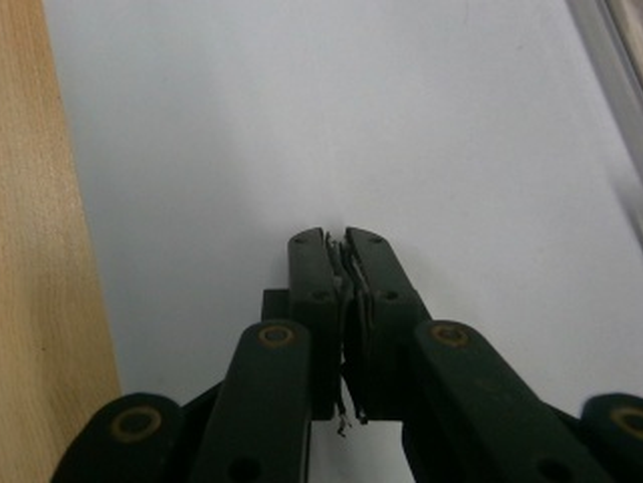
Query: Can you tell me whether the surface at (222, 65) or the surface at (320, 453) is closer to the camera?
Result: The surface at (320, 453).
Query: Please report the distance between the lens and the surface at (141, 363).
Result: 4.3 inches.
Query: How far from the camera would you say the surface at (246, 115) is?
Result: 4.6 inches.
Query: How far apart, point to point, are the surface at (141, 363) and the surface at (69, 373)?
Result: 1.4 inches.
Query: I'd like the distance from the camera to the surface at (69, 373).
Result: 5.0 inches.
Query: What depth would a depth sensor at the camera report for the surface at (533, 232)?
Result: 4.6 inches.
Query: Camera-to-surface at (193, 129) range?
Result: 4.6 inches.
